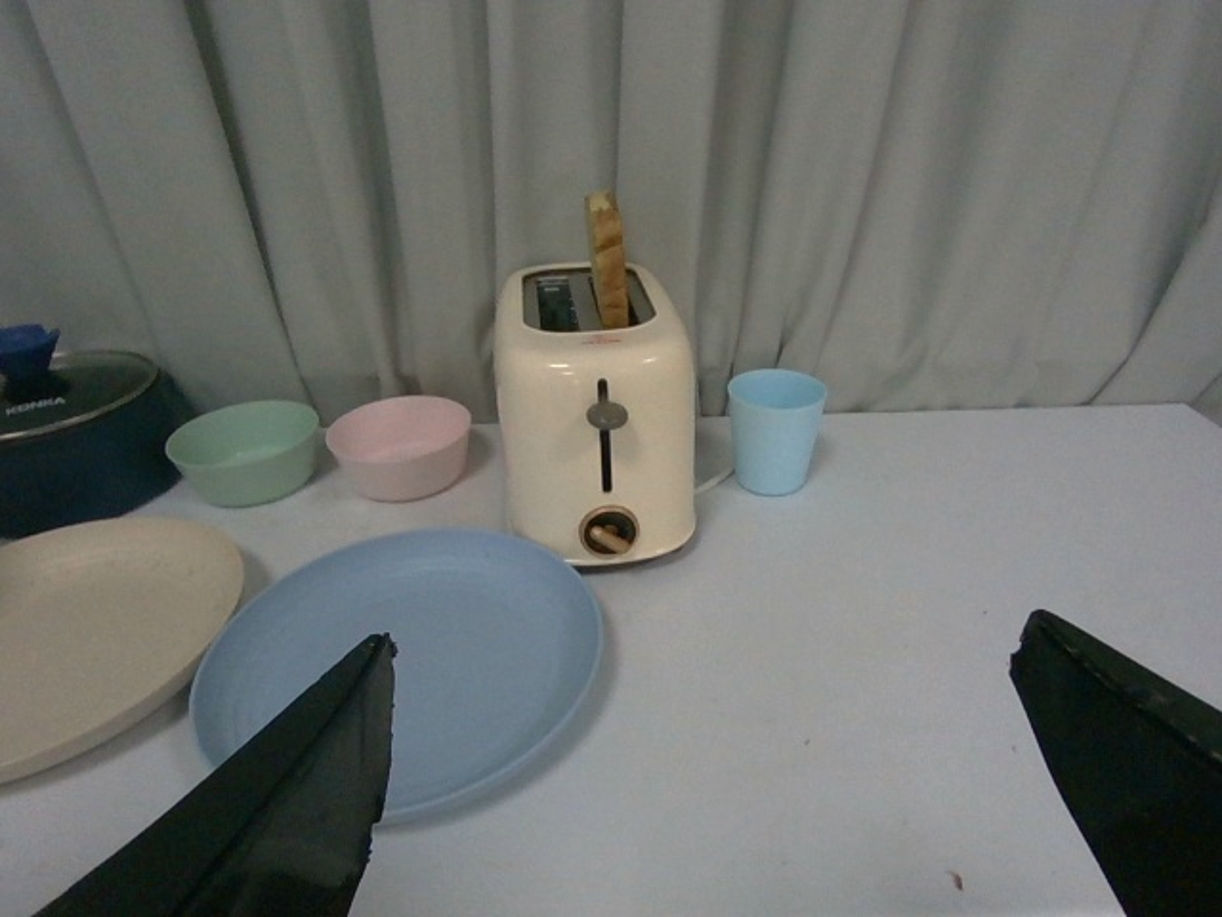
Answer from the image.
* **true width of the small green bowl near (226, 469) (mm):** 113
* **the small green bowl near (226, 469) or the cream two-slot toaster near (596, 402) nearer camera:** cream two-slot toaster
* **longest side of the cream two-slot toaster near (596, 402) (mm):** 194
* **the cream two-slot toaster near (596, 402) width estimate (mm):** 125
